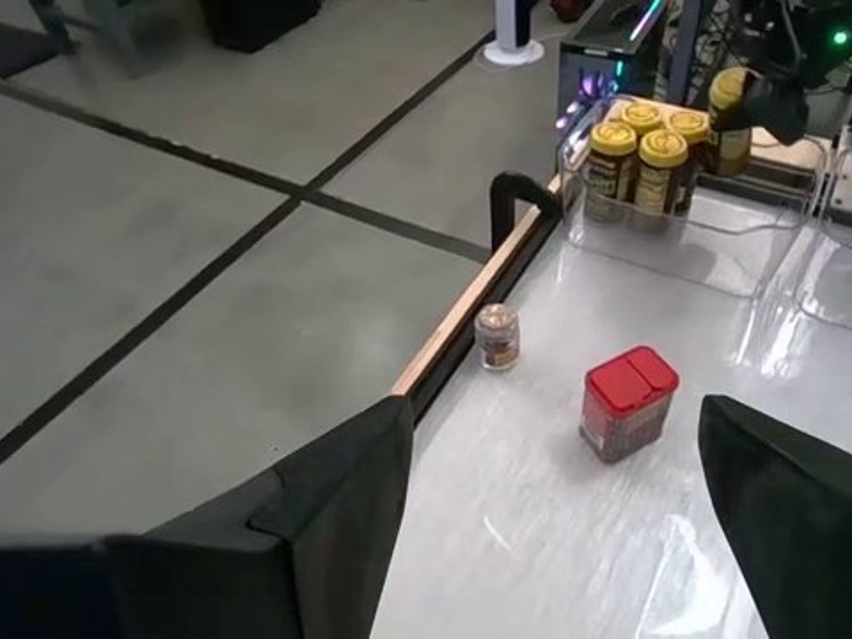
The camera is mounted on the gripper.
Q1. Which half of the picture would contain the part of the red tin at (627,400), left or right, after a flip that keeps the top and bottom edges where they are?
A1. left

Q2. If the wrist turned the camera toward the red tin at (627,400), would it be turning left or right?
A2. right

